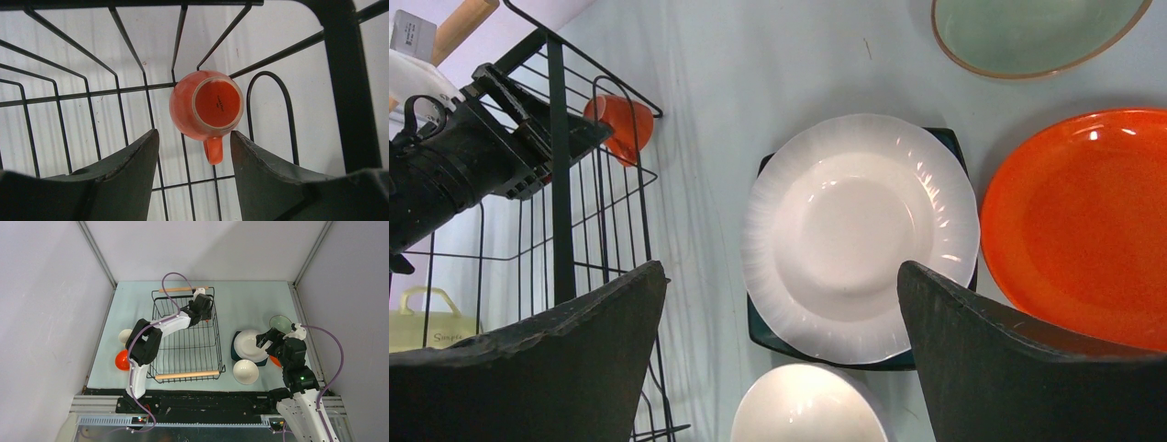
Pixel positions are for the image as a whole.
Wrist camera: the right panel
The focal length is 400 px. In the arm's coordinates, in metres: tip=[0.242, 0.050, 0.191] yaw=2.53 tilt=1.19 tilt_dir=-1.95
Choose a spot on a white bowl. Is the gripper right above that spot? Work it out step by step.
White bowl: pixel (863, 235)
Spot straight below the gripper: (900, 295)
Gap right in the picture ≈ -0.022 m
Gap up in the picture ≈ 0.046 m
Picture right, in the arm's axes = (cos(yaw), sin(yaw)) = (cos(2.53), sin(2.53)) = (-0.819, 0.574)
Picture up, in the arm's axes = (-sin(yaw), cos(yaw)) = (-0.574, -0.819)
Move = gap right * picture right + gap up * picture up = -0.022 * (-0.819, 0.574) + 0.046 * (-0.574, -0.819) = (-0.008, -0.050) m
Target = tip + move = (0.242, 0.050) + (-0.008, -0.050) = (0.234, 0.000) m
Distance to move = sqrt((-0.008)^2 + (-0.050)^2) = 0.051 m
Lined up (within 0.02 m)? 0.051 >= 0.02, so no
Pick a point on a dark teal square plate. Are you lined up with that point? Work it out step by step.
Dark teal square plate: pixel (766, 336)
Spot straight below the gripper: (900, 295)
Gap right in the picture ≈ -0.107 m
Gap up in the picture ≈ -0.031 m
Picture right, in the arm's axes = (cos(yaw), sin(yaw)) = (cos(2.53), sin(2.53)) = (-0.819, 0.574)
Picture up, in the arm's axes = (-sin(yaw), cos(yaw)) = (-0.574, -0.819)
Move = gap right * picture right + gap up * picture up = -0.107 * (-0.819, 0.574) + (-0.031) * (-0.574, -0.819) = (0.105, -0.036) m
Target = tip + move = (0.242, 0.050) + (0.105, -0.036) = (0.347, 0.014) m
Distance to move = sqrt(0.105^2 + (-0.036)^2) = 0.111 m
Lined up (within 0.02 m)? 0.111 >= 0.02, so no
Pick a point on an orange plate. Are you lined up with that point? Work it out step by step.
Orange plate: pixel (1086, 221)
Spot straight below the gripper: (900, 295)
Gap right in the picture ≈ 0.122 m
Gap up in the picture ≈ 0.040 m
Picture right, in the arm's axes = (cos(yaw), sin(yaw)) = (cos(2.53), sin(2.53)) = (-0.819, 0.574)
Picture up, in the arm's axes = (-sin(yaw), cos(yaw)) = (-0.574, -0.819)
Move = gap right * picture right + gap up * picture up = 0.122 * (-0.819, 0.574) + 0.040 * (-0.574, -0.819) = (-0.123, 0.037) m
Target = tip + move = (0.242, 0.050) + (-0.123, 0.037) = (0.119, 0.087) m
Distance to move = sqrt((-0.123)^2 + 0.037^2) = 0.128 m
Lined up (within 0.02 m)? 0.128 >= 0.02, so no
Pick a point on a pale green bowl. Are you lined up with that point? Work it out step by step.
Pale green bowl: pixel (1031, 33)
Spot straight below the gripper: (900, 295)
Gap right in the picture ≈ 0.114 m
Gap up in the picture ≈ 0.190 m
Picture right, in the arm's axes = (cos(yaw), sin(yaw)) = (cos(2.53), sin(2.53)) = (-0.819, 0.574)
Picture up, in the arm's axes = (-sin(yaw), cos(yaw)) = (-0.574, -0.819)
Move = gap right * picture right + gap up * picture up = 0.114 * (-0.819, 0.574) + 0.190 * (-0.574, -0.819) = (-0.202, -0.090) m
Target = tip + move = (0.242, 0.050) + (-0.202, -0.090) = (0.040, -0.040) m
Distance to move = sqrt((-0.202)^2 + (-0.090)^2) = 0.221 m
Lined up (within 0.02 m)? 0.221 >= 0.02, so no
